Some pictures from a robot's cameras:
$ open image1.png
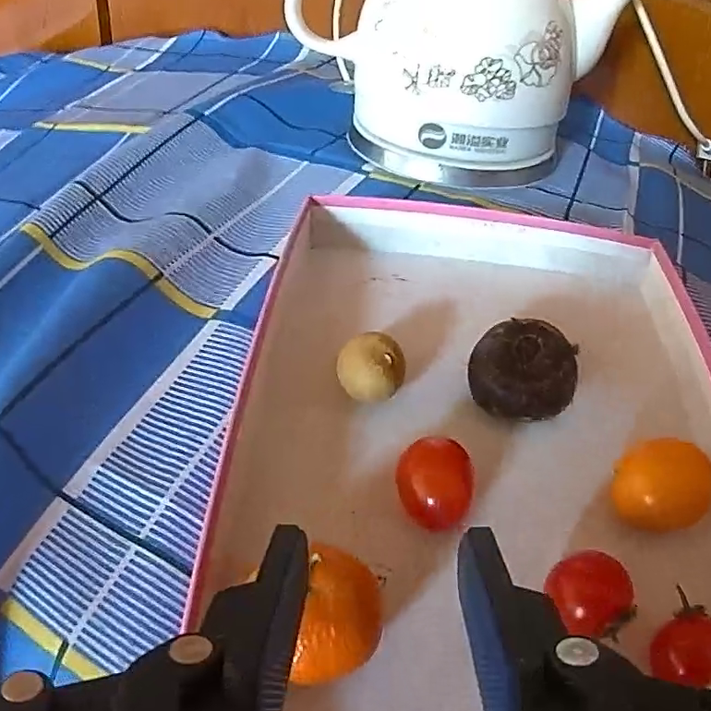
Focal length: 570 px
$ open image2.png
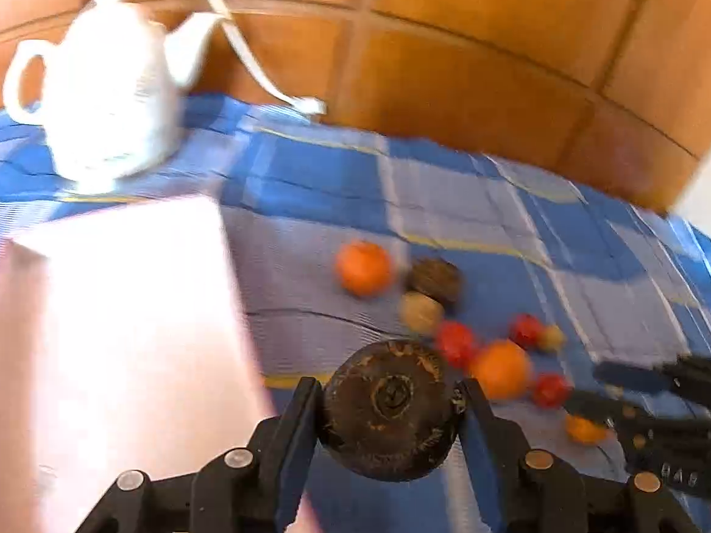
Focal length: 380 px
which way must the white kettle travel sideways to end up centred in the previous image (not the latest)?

left

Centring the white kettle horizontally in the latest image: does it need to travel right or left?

right

